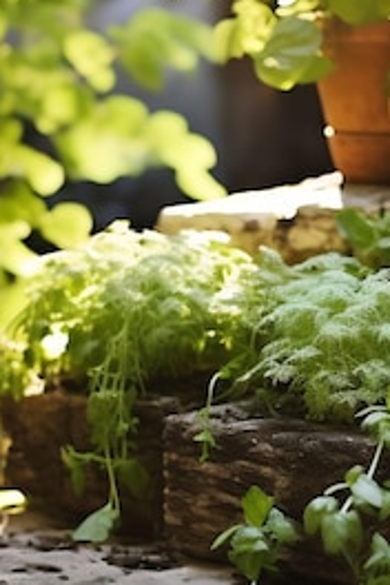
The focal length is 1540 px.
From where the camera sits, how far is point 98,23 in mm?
5352

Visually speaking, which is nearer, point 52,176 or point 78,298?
point 78,298

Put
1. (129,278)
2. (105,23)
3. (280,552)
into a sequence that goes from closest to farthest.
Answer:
(280,552) < (129,278) < (105,23)

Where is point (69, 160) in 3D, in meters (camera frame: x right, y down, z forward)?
(-0.31, -0.33, 3.83)

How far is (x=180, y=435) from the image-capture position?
2.56 m

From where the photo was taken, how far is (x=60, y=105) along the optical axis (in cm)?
378

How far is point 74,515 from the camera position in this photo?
299 centimetres

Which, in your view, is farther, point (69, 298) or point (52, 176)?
point (52, 176)

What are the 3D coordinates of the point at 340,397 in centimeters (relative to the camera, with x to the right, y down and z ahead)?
(23, 17, 241)

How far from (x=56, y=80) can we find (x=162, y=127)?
29 cm

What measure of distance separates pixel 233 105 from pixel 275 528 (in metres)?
2.77

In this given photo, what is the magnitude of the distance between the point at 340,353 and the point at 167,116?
4.54 ft

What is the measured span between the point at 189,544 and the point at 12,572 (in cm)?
30

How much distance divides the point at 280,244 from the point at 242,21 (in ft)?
1.70

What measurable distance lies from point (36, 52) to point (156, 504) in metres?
1.44

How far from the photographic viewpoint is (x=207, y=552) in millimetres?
2568

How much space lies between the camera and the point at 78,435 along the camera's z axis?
291 centimetres

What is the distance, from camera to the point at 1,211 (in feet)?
11.9

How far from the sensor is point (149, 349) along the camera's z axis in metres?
2.77

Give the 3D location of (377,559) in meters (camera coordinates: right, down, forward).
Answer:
(0.25, 0.37, 2.14)

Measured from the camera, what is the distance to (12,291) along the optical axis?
361 centimetres

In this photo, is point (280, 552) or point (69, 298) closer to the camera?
point (280, 552)

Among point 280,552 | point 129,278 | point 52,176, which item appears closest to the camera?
point 280,552
